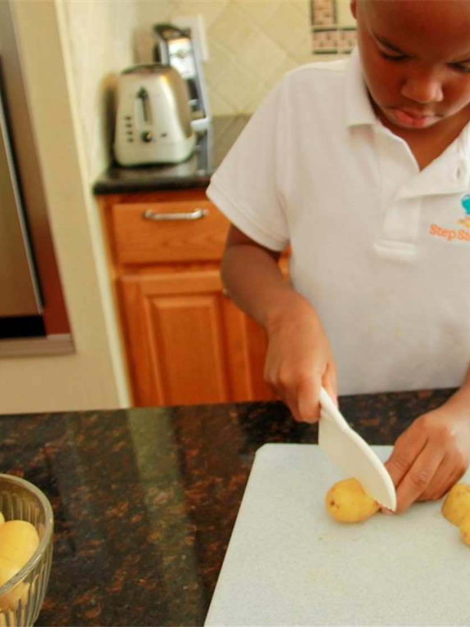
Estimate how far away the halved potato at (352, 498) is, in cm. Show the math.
Edges: (334, 483), (366, 520)
Physical size ≈ 4.4 cm
Size in the image = sqrt((366 - 334)^2 + (520 - 483)^2) = 49 px
Focal length ≈ 740 px
Distance from the camera = focal length * physical size / size in the image = 740 * 4.4 / 49 = 66.4 cm
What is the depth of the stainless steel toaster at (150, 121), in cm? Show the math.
Edges: (154, 63), (154, 165)
Physical size ≈ 23.6 cm
Size in the image = 165 - 63 = 102 px
Distance from the camera = focal length * physical size / size in the image = 740 * 23.6 / 102 = 171.2 cm
